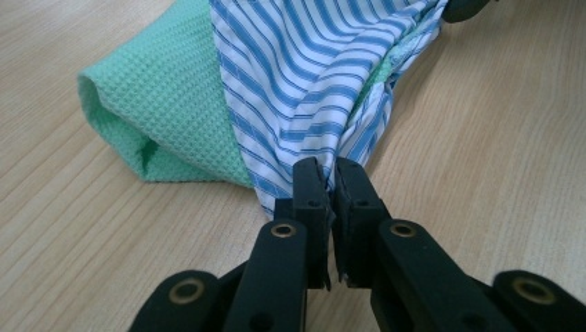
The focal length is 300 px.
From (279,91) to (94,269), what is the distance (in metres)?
0.10

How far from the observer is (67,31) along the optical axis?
0.18 metres

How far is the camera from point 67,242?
12.1 centimetres

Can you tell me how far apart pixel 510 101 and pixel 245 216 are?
0.14m

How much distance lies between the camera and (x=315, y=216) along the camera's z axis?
0.252 feet

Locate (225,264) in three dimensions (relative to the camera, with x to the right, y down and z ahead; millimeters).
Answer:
(-26, 38, 116)

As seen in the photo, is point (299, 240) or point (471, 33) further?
point (471, 33)

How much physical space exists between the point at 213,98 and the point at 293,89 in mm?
37

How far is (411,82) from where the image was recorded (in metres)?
0.15

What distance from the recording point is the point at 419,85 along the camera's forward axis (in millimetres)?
152

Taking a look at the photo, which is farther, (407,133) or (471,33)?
(471,33)

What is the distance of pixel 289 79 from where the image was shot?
137mm

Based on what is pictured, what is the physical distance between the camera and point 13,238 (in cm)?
12.3

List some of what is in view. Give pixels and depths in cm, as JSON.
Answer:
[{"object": "green cloth", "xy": [159, 104], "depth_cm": 11.1}]

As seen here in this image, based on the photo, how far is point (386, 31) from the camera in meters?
0.14

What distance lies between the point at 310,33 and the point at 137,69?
0.08 meters

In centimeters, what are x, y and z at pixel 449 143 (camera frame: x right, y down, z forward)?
(7.1, -1.0, 13.6)

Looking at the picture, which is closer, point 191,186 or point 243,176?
point 243,176
